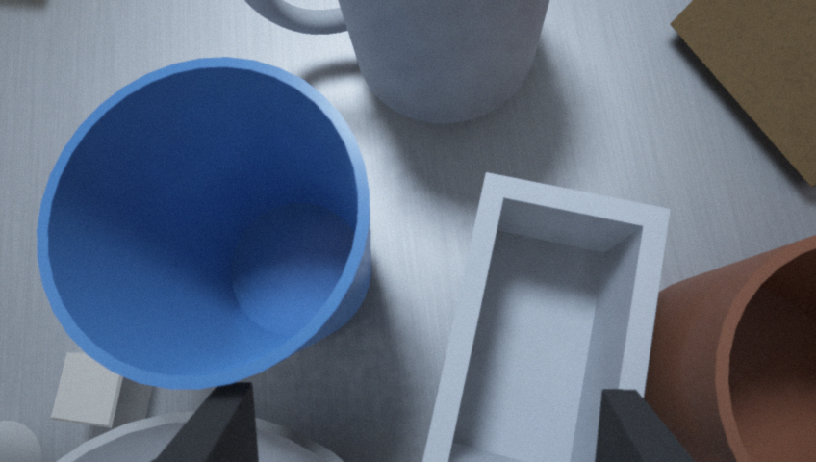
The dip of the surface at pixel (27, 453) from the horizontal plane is 89°.
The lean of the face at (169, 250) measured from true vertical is 9°.
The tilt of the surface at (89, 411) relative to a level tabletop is 0°.
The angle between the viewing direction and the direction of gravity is 14°.
